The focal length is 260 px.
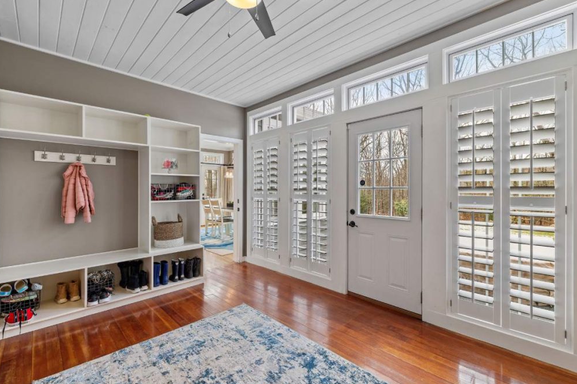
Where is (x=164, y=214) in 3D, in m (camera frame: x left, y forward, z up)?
(1.76, 3.76, -0.33)

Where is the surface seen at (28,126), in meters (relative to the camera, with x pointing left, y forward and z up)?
(2.68, 2.74, 0.67)

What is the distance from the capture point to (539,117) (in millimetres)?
1971

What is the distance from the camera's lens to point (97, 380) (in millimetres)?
1812

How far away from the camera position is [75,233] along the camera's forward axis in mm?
3071

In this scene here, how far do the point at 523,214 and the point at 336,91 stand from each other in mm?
2324

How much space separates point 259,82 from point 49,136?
245cm

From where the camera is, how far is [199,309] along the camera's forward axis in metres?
2.93

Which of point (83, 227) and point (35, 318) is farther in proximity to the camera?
point (83, 227)

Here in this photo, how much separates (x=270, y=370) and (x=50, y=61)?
380cm

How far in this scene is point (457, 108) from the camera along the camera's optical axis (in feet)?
7.78

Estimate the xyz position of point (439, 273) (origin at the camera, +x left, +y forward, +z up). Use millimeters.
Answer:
(-1445, 2486, -781)

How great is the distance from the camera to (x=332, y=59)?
3.05m

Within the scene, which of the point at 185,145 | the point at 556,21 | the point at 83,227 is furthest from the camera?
the point at 185,145

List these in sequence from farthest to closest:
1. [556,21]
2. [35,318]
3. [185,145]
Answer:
[185,145], [35,318], [556,21]

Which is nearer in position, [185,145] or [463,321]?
[463,321]

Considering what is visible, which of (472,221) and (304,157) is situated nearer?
(472,221)

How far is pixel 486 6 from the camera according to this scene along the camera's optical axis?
216cm

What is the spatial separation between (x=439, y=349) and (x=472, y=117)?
198 centimetres

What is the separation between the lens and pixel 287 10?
2.18 metres

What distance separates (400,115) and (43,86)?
3.84m

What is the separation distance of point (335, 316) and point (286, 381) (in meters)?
1.05

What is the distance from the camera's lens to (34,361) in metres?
2.03
